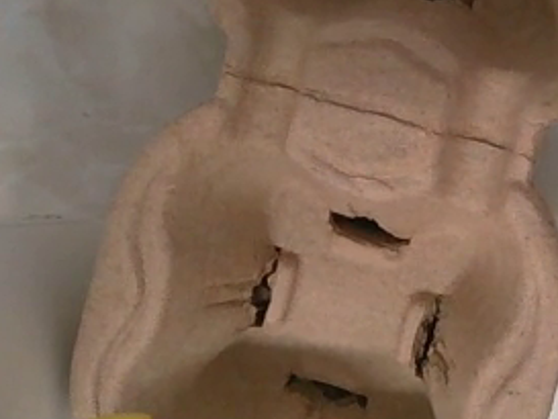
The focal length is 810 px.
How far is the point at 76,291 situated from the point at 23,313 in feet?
0.084

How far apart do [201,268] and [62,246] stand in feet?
0.163

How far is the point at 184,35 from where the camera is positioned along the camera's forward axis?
0.261 m

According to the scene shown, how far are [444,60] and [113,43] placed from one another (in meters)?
0.138

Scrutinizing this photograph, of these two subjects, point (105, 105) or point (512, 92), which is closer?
point (512, 92)

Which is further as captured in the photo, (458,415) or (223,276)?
(223,276)

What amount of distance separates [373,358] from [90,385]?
7.0 cm

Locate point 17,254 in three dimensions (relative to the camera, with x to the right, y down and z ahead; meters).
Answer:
(-0.061, 0.010, 0.205)

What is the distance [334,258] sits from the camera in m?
0.214

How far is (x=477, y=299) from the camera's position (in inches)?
7.45

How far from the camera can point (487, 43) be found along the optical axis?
177 mm

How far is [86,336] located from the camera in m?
0.191

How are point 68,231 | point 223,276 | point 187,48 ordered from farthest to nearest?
1. point 187,48
2. point 68,231
3. point 223,276

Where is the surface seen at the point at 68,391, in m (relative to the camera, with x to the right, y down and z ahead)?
(-0.047, 0.041, 0.199)

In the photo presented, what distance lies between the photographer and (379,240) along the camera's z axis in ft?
0.688

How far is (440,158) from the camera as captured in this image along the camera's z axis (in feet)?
0.547

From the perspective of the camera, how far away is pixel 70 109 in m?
0.276

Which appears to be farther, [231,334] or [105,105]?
[105,105]

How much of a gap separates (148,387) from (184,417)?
0.015 m

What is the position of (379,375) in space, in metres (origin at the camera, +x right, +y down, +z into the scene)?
(0.027, 0.044, 0.215)

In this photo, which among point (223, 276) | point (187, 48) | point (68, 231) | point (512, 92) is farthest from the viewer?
point (187, 48)

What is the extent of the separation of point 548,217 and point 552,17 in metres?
0.048

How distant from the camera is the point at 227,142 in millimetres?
183
